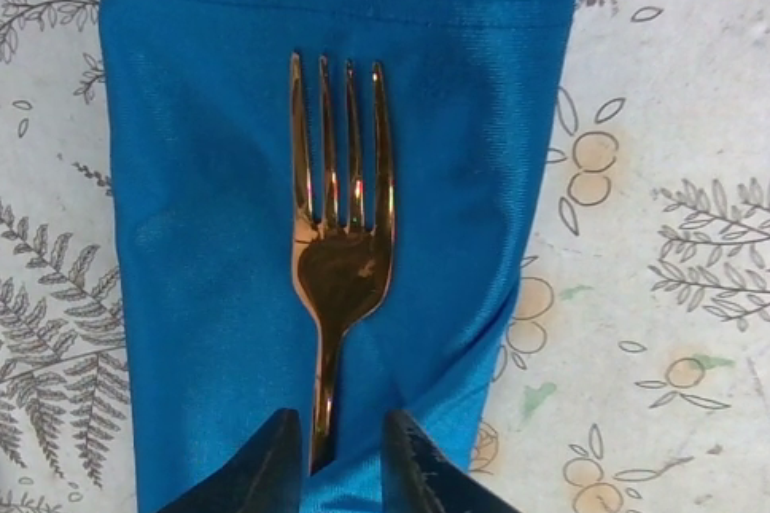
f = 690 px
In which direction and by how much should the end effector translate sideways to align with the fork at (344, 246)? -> right by 0.1 centimeters
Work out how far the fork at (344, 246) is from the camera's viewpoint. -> 15.6 centimeters
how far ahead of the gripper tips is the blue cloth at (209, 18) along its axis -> 6.0 centimeters
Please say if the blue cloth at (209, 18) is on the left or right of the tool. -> left
